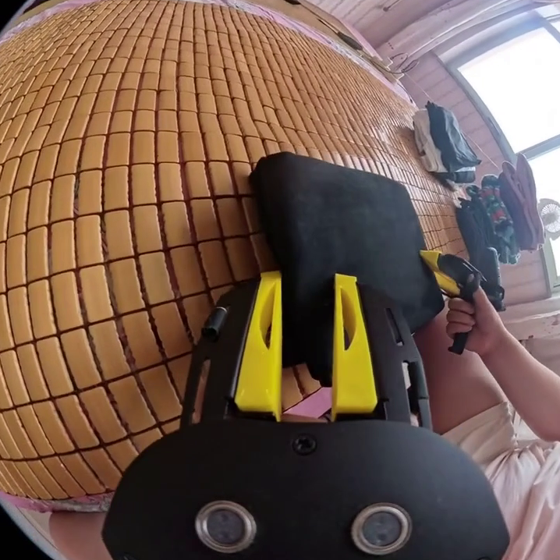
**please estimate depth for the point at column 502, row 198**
0.485 m

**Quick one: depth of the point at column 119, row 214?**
0.150 m

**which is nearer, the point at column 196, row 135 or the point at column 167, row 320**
the point at column 167, row 320

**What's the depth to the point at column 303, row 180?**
0.174 m

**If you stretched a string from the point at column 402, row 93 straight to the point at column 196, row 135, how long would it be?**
1.277 m

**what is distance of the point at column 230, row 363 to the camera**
0.076 m

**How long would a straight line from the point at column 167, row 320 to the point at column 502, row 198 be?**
0.989 m

